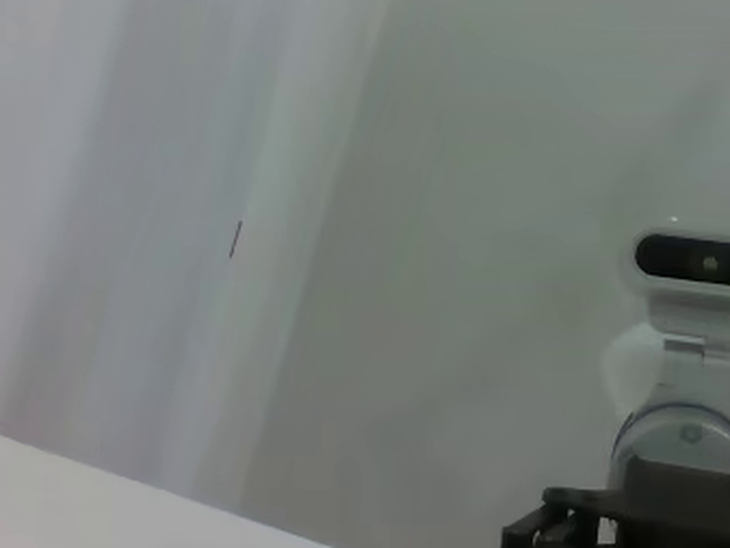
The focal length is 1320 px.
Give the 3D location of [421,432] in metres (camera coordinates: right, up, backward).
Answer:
(0.070, -0.197, -1.638)

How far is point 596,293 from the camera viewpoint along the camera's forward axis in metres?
1.657

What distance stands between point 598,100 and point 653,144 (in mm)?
89

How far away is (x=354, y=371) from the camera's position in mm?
1632

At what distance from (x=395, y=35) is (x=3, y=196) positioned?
833mm

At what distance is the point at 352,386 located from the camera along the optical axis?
1633 mm

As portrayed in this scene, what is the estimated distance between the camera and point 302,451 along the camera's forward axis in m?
1.638

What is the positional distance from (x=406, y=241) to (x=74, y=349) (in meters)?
0.638

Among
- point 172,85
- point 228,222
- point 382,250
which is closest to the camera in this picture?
point 172,85

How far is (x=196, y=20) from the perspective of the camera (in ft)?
3.601

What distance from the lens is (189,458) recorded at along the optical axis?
55.36 inches

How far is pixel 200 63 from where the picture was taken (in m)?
1.135

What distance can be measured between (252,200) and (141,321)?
0.750 ft

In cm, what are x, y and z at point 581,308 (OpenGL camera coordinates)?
(27.4, -4.4, -165.4)

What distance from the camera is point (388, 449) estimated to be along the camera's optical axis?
1638 mm

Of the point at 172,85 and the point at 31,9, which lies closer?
the point at 31,9

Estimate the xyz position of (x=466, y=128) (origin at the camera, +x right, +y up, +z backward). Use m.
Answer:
(0.127, 0.182, -1.644)

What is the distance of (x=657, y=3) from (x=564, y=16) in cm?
12.0

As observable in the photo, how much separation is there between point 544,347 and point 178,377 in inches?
20.84

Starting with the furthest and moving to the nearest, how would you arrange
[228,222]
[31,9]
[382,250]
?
[382,250]
[228,222]
[31,9]

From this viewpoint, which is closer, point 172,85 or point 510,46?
point 172,85

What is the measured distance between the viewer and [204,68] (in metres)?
1.143

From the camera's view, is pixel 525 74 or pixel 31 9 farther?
pixel 525 74
